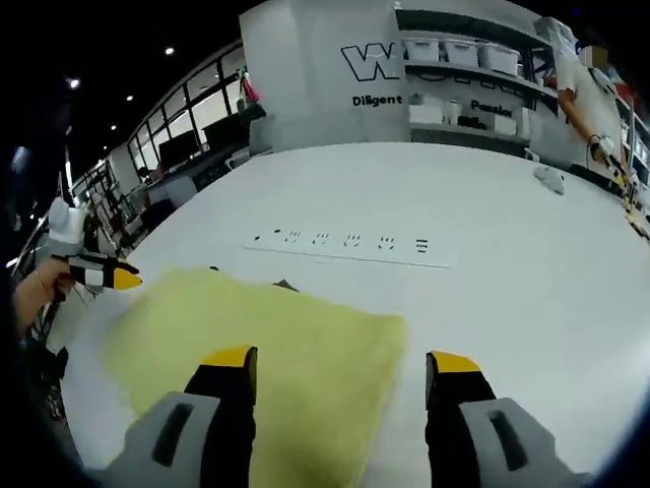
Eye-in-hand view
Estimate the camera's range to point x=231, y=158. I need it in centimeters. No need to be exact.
186 cm.
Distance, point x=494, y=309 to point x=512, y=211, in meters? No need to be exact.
0.22 m.
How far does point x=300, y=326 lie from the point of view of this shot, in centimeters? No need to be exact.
17 cm.
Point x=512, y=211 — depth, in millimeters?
262 mm.
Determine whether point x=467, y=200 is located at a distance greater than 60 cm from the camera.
Nope.
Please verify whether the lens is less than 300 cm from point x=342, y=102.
Yep.
